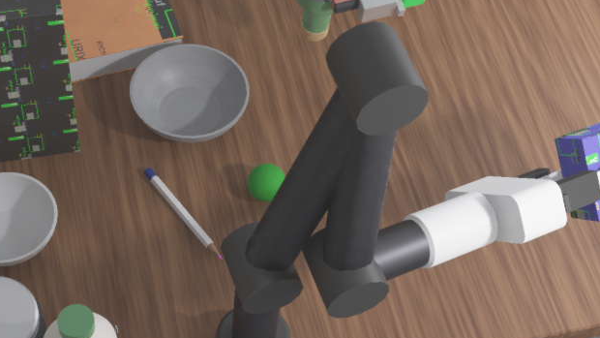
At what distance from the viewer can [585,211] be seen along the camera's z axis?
104.9cm

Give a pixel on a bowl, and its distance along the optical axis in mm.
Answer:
[3, 219], 1162 mm

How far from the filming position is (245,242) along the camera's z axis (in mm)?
957

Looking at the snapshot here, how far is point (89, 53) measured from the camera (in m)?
1.251

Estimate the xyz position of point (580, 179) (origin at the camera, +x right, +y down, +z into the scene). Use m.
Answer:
(0.242, 0.009, 0.997)

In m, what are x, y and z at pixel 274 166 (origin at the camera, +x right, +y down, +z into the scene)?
(-0.026, -0.003, 1.188)

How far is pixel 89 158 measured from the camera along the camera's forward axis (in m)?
1.217

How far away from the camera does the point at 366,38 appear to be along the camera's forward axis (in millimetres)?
790

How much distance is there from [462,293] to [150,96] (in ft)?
1.295

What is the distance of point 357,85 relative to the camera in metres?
0.780

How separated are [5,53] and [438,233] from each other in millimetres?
435

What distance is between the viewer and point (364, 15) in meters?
1.113

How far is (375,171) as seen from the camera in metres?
0.838
